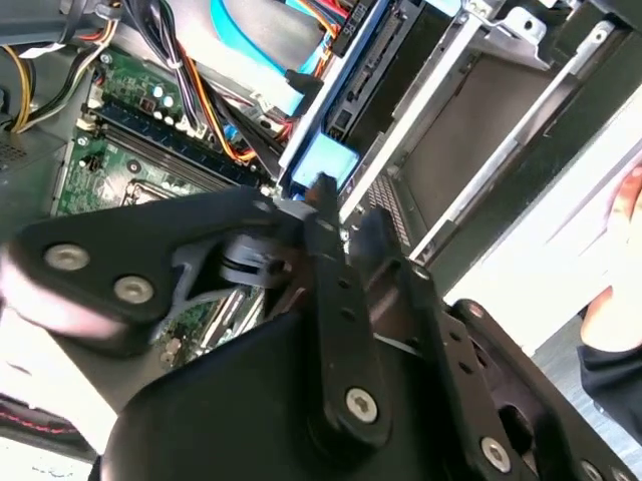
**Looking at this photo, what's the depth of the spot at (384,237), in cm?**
roughly 13.5 cm

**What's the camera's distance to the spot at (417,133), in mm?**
roughly 330 mm

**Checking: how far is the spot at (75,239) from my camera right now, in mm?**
roughly 70 mm

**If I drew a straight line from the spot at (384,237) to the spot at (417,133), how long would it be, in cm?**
roughly 22.2 cm

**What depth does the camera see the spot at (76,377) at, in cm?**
roughly 6.1 cm

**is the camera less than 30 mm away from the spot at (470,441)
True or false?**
false

